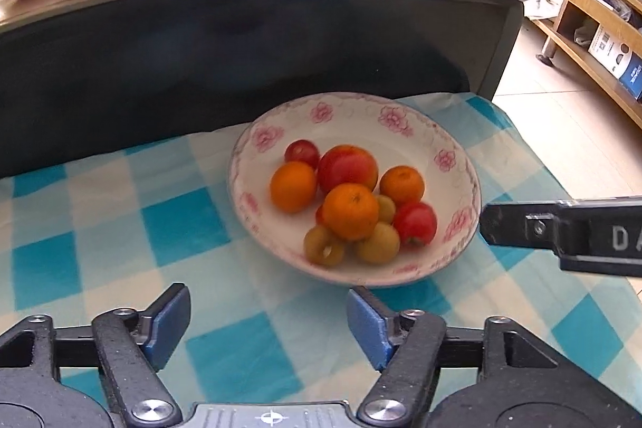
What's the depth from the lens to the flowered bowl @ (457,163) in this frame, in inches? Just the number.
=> 11.1
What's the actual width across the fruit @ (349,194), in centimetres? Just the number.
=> 3.4
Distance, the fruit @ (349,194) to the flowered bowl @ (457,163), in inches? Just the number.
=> 4.6
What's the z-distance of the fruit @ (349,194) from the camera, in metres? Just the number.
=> 0.224
